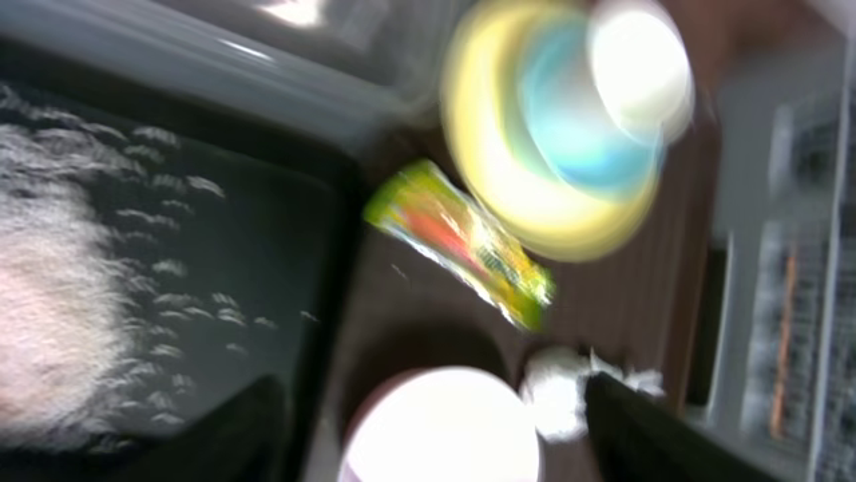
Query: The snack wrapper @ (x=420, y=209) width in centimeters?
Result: approx. 4.5 cm
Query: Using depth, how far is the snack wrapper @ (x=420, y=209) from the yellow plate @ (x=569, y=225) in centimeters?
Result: approx. 12.1 cm
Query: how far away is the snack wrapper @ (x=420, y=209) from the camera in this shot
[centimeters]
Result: approx. 27.8 cm
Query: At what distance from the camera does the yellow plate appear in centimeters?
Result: approx. 32.7 cm
